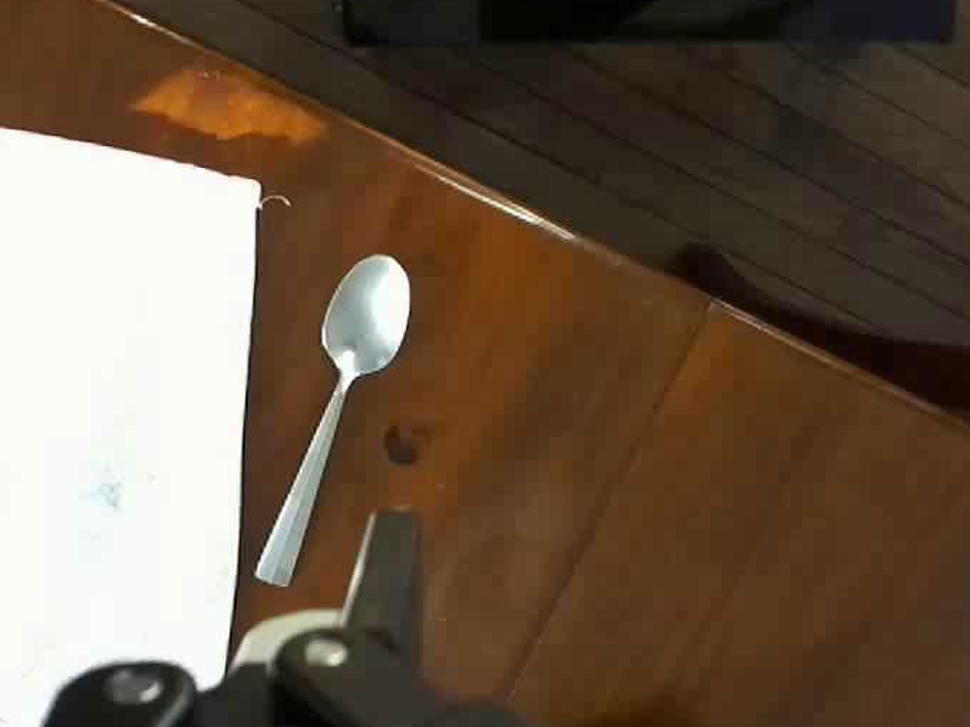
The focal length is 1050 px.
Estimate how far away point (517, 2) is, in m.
1.12
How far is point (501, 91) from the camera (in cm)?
120.0
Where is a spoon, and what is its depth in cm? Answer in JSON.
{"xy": [366, 316], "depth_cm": 45.8}
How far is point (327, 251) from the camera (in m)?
0.45
